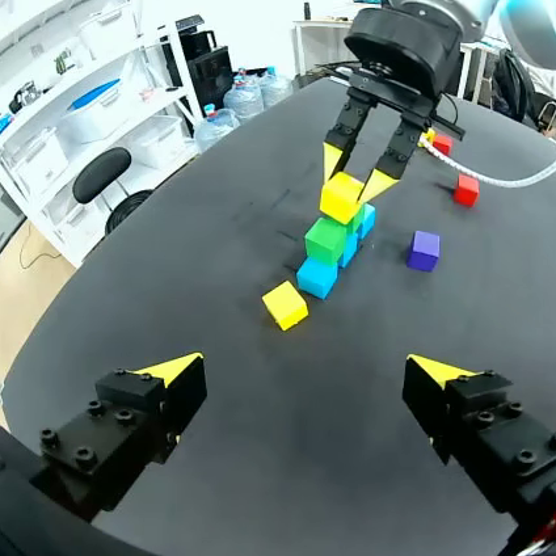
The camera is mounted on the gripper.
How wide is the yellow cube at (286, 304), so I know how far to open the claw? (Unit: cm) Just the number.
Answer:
3.2
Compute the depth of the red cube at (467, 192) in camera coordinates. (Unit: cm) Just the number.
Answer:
32.3
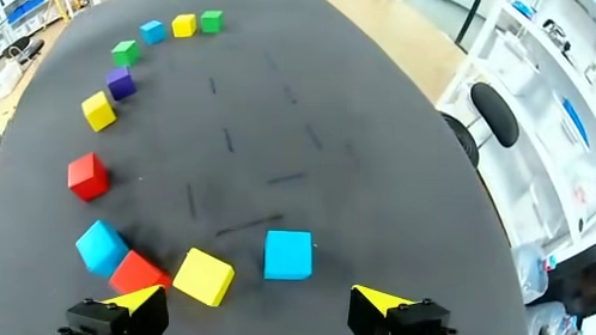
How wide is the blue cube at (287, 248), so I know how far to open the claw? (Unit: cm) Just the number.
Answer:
3.1
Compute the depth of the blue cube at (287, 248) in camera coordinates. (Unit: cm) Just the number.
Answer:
16.7
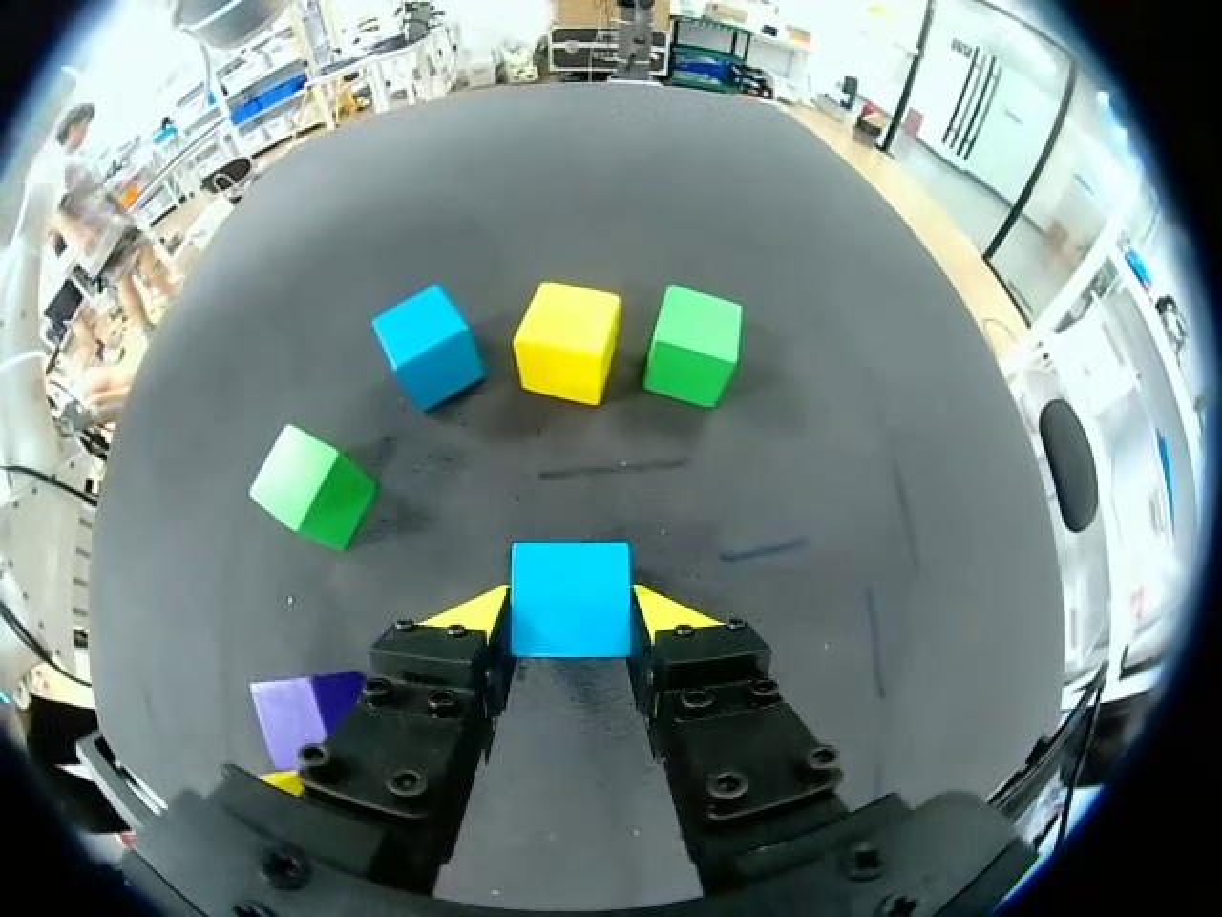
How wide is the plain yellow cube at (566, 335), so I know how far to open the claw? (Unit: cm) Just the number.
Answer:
3.2
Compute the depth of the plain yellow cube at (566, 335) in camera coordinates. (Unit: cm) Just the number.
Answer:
12.8
